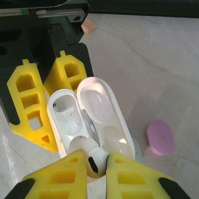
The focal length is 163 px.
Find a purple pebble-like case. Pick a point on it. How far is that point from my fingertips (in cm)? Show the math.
Where the fingertips would meet: at (96, 161), depth: about 9.3 cm
Purple pebble-like case: at (161, 137), depth: about 27.3 cm
Forward = object depth - fingertip depth = 27.3 - 9.3 = 18.0 cm
Right of the fingertips: about 11.2 cm
Down from the fingertips: about 2.7 cm
Total distance = sqrt(forward^2 + right^2 + down^2) = sqrt(18.0^2 + 11.2^2 + 2.7^2) = 21.4 cm
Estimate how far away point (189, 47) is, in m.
0.403
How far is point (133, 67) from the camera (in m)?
0.368
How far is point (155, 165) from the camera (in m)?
0.276
